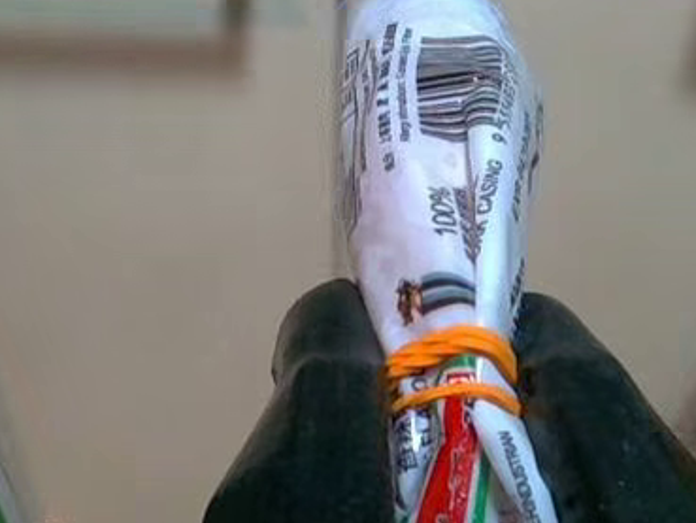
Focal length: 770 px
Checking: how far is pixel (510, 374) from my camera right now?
7.4 cm.
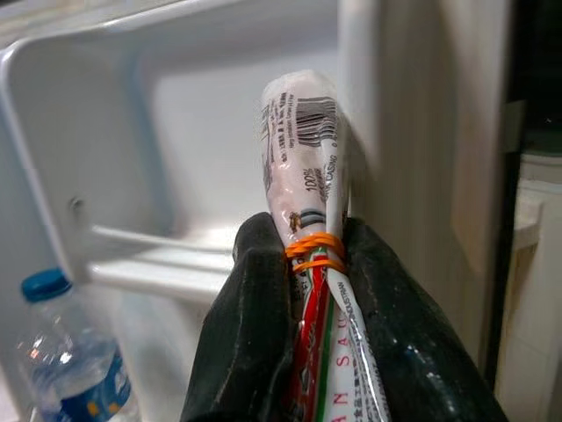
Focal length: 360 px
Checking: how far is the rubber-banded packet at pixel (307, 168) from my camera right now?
8.5 cm.
